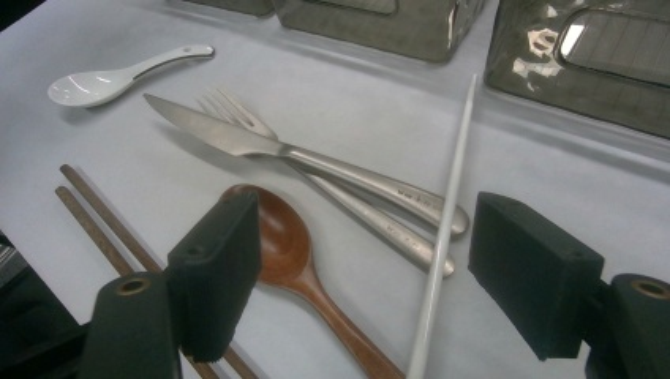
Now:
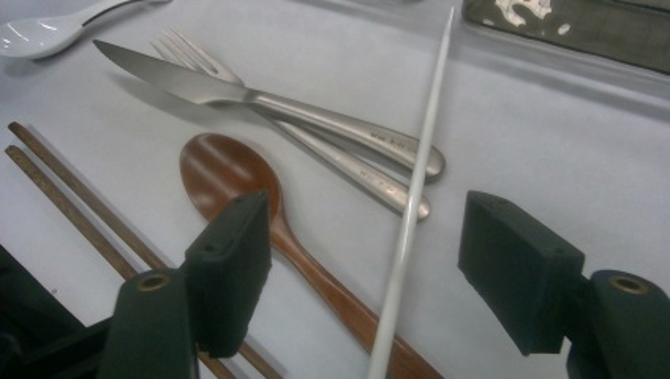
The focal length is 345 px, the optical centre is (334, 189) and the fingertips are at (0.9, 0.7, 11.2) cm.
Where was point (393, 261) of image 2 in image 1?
[419, 317]
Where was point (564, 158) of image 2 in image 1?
[587, 221]
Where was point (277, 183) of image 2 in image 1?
[307, 235]
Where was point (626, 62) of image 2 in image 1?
[643, 131]
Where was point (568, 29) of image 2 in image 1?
[585, 98]
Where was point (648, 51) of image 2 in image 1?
[665, 122]
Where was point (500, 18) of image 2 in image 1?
[519, 85]
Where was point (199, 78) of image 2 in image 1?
[237, 131]
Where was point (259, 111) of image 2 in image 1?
[292, 164]
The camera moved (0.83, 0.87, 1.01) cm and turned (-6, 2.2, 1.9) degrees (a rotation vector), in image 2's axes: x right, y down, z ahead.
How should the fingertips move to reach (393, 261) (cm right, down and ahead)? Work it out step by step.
Same point in image 1: (419, 317)
Lens distortion: small
Corrected for the turn = (419, 317) rotated by (6, -2.2, -1.9) degrees = (406, 274)
Parallax in x = 406 − 393 = 13 px
Pixels from centre = 406 − 334 = 72 px
Depth = (focal length × move right − pixels from centre × move ahead) ÷ parallax = (345 × 0.83 − 72 × 1.01) ÷ 13 = (286.35 − 72.72) ÷ 13 = 213.63 ÷ 13 = 16.4 cm
Right of the camera = (x − centre x) × depth ÷ focal length = (393 − 334) × 16.4 ÷ 345 = 2.8 cm
Down from the camera = (y − centre y) × depth ÷ focal length = (261 − 189) × 16.4 ÷ 345 = 3.4 cm
Offset = (right, down, depth) − fingertips = (2.8, 3.4, 16.4) − (0.9, 0.7, 11.2) = (1.9, 2.7, 5.2) cm
Is that point where the fingertips would close? no
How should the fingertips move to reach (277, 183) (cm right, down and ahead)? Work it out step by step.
Same point in image 1: (307, 235)
Lens distortion: small
Corrected for the turn = (307, 235) rotated by (6, -2.2, -1.9) degrees = (295, 200)
Parallax in x = 295 − 277 = 18 px
Pixels from centre = 295 − 334 = -39 px
Depth = (focal length × move right − pixels from centre × move ahead) ÷ parallax = (345 × 0.83 − (-39) × 1.01) ÷ 18 = (286.35 − (-39.39)) ÷ 18 = 325.74 ÷ 18 = 18.1 cm
Right of the camera = (x − centre x) × depth ÷ focal length = (277 − 334) × 18.1 ÷ 345 = -3.0 cm
Down from the camera = (y − centre y) × depth ÷ focal length = (183 − 189) × 18.1 ÷ 345 = -0.3 cm
Offset = (right, down, depth) − fingertips = (-3.0, -0.3, 18.1) − (0.9, 0.7, 11.2) = (-3.9, -1.0, 6.9) cm
Is that point where the fingertips would close? no
